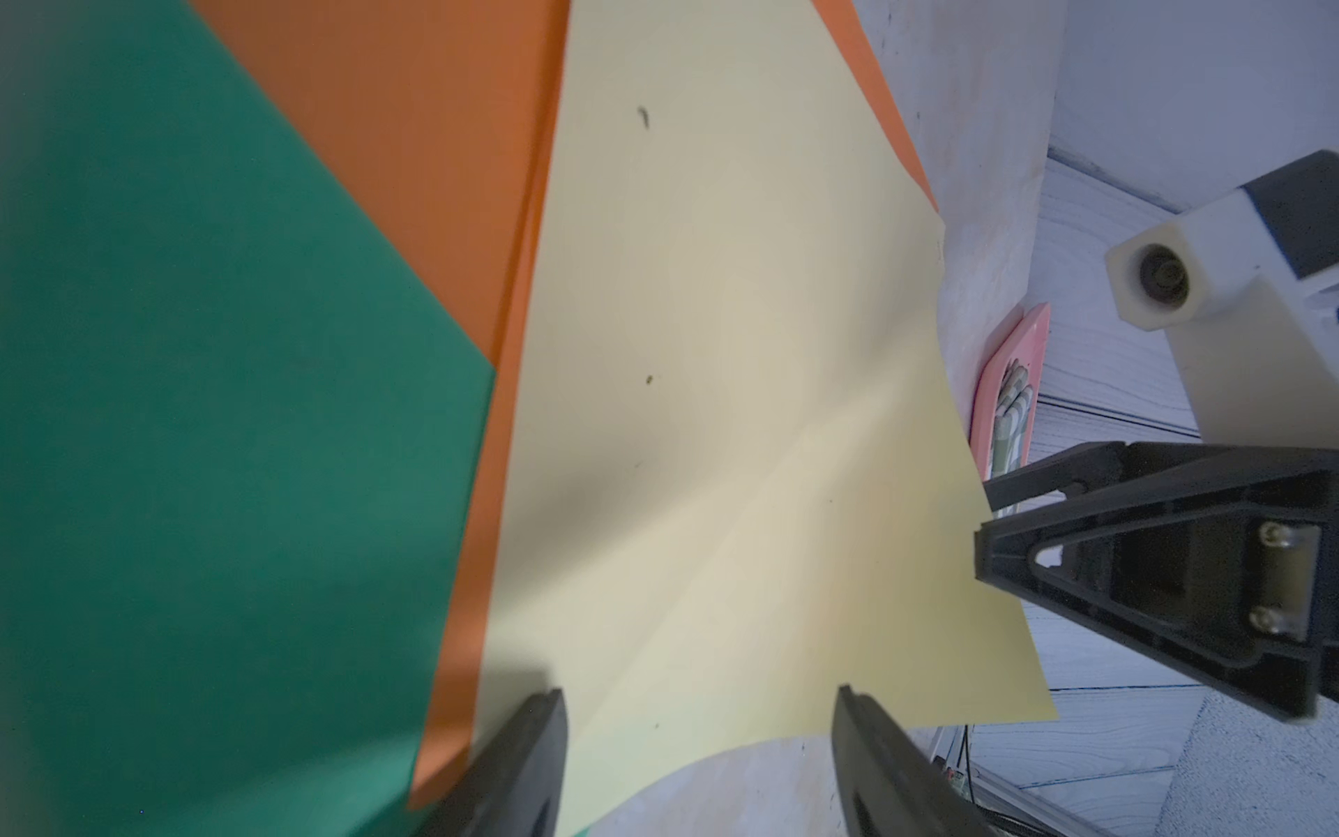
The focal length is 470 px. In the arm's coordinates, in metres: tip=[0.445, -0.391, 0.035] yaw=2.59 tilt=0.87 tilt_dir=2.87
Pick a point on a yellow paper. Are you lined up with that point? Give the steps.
Yellow paper: at (746, 510)
Where the gripper would land, going straight down: (641, 672)
Gap right in the image ~ 0.038 m
Gap up in the image ~ 0.024 m
Image right, in the arm's axes = (cos(yaw), sin(yaw)) = (cos(2.59), sin(2.59)) = (-0.852, 0.524)
Image up, in the arm's axes = (-sin(yaw), cos(yaw)) = (-0.524, -0.852)
Move = gap right * image right + gap up * image up = 0.038 * (-0.852, 0.524) + 0.024 * (-0.524, -0.852) = (-0.045, -0.001) m
New position = tip + move = (0.445, -0.391) + (-0.045, -0.001) = (0.400, -0.392) m
Distance to move = sqrt((-0.045)**2 + (-0.001)**2) = 0.045 m
Lined up (within 0.02 m)? 0.045 >= 0.02, so no
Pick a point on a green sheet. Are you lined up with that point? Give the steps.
Green sheet: at (244, 381)
Where the gripper would land, going straight down: (641, 672)
Gap right in the image ~ -0.053 m
Gap up in the image ~ 0.066 m
Image right, in the arm's axes = (cos(yaw), sin(yaw)) = (cos(2.59), sin(2.59)) = (-0.852, 0.524)
Image up, in the arm's axes = (-sin(yaw), cos(yaw)) = (-0.524, -0.852)
Move = gap right * image right + gap up * image up = -0.053 * (-0.852, 0.524) + 0.066 * (-0.524, -0.852) = (0.011, -0.084) m
New position = tip + move = (0.445, -0.391) + (0.011, -0.084) = (0.456, -0.475) m
Distance to move = sqrt(0.011**2 + (-0.084)**2) = 0.085 m
Lined up (within 0.02 m)? 0.085 >= 0.02, so no
